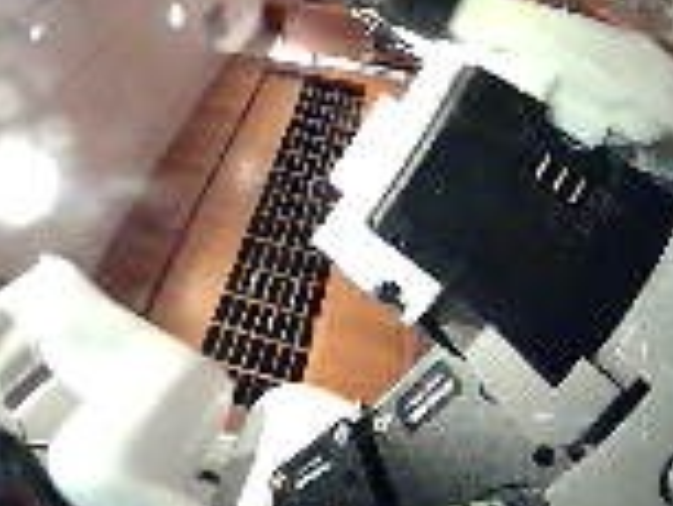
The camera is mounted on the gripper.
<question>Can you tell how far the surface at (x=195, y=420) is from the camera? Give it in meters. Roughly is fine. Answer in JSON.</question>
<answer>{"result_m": 0.2}</answer>
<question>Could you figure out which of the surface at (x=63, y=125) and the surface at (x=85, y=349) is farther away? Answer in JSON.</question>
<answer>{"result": "surface at (x=63, y=125)"}</answer>
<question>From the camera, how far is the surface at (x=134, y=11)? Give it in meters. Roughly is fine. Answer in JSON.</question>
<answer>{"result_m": 2.0}</answer>
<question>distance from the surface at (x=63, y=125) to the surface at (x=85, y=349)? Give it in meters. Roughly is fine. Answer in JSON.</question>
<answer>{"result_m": 2.6}</answer>
